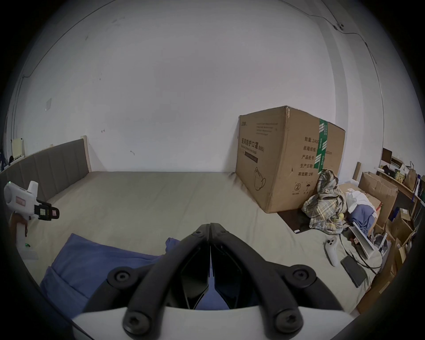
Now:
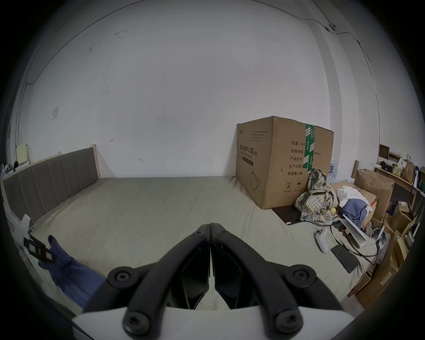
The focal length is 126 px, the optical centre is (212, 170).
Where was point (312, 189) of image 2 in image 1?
[323, 193]
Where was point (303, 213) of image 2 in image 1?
[313, 219]
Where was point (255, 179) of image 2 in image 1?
[260, 177]
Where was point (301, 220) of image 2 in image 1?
[309, 227]
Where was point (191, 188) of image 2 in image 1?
[186, 186]
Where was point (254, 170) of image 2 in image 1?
[259, 168]
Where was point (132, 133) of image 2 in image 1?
[124, 123]
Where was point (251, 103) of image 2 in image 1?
[256, 94]
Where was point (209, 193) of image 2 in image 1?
[206, 191]
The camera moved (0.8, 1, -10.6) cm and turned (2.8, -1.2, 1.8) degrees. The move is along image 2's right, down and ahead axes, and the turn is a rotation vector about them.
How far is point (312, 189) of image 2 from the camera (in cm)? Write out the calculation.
Match in image 1: (323, 193)
Lens distortion: too large to triangulate
Depth ≈ 55.3 cm
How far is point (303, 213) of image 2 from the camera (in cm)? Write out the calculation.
Match in image 1: (313, 219)
Lens distortion: too large to triangulate
Depth ≈ 51.4 cm
